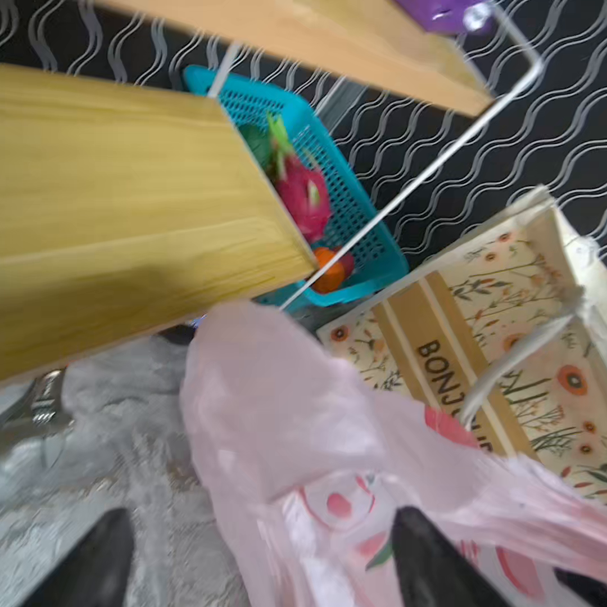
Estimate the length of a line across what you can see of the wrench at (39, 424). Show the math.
Physical size ≈ 5.1 cm
Opposite edges: (16, 401), (63, 448)
Apparent size = √((63 − 16)² + (448 − 401)²) = 66 px
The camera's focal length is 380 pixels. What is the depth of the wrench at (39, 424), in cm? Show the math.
Distance from the camera = focal length × physical size ÷ apparent size = 380 × 5.1 ÷ 66 = 29.4 cm
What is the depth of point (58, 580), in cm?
7.0
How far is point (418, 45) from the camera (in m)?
0.164
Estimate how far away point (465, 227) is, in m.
0.622
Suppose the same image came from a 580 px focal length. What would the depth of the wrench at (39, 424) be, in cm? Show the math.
Distance from the camera = focal length × physical size ÷ apparent size = 580 × 5.1 ÷ 66 = 44.8 cm
